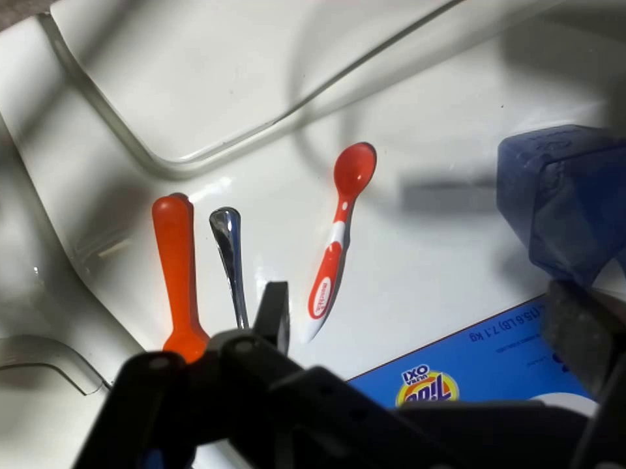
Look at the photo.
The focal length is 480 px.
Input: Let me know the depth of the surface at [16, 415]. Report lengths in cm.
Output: Estimated at 36.8 cm.
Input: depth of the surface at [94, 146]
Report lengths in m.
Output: Approximately 0.328 m.
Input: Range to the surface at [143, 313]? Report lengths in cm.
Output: That's 35.2 cm.
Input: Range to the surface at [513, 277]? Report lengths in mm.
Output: It's roughly 371 mm from the lens.
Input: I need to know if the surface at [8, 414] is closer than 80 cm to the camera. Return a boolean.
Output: true
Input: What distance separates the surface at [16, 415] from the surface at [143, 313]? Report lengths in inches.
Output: About 5.1 in apart.
